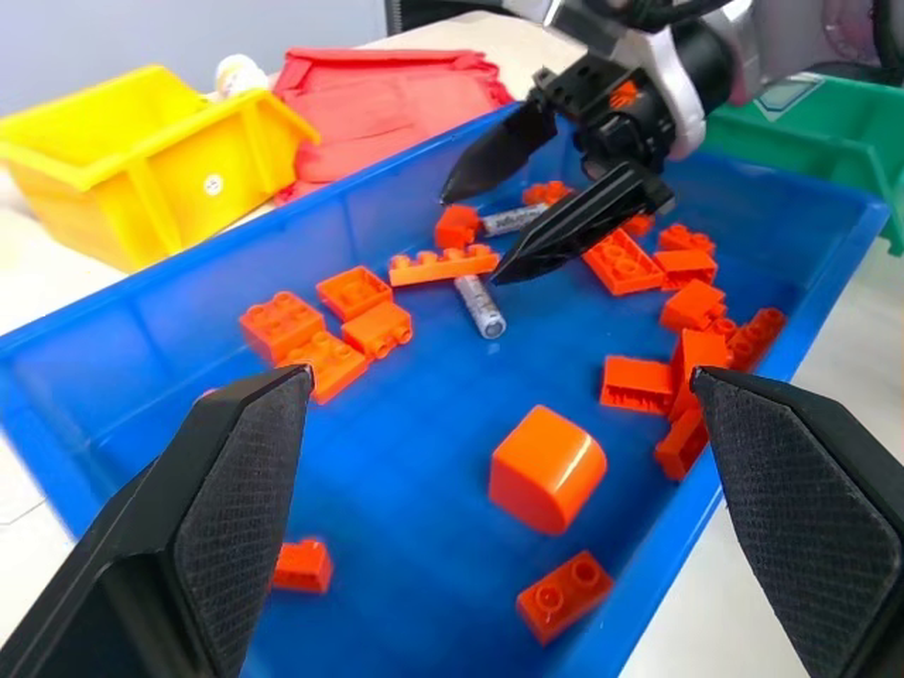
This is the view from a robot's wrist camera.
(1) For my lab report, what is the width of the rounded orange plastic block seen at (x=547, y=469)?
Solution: 4 cm
